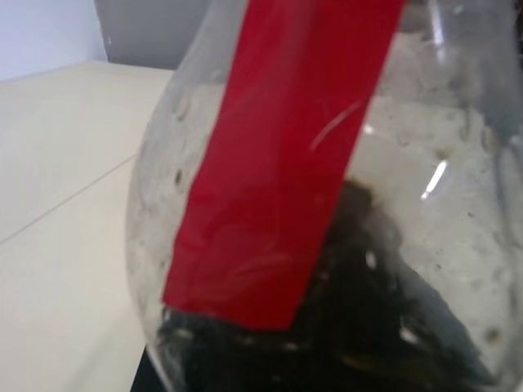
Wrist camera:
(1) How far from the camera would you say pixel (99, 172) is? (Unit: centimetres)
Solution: roughly 33.2 centimetres
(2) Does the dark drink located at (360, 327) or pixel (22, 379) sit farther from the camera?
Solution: pixel (22, 379)
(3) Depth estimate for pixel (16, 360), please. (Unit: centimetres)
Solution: roughly 16.9 centimetres
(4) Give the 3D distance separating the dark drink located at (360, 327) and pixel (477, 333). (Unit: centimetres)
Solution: roughly 6.3 centimetres
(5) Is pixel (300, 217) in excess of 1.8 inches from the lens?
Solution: yes
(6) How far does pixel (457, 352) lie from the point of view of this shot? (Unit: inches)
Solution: roughly 3.6 inches
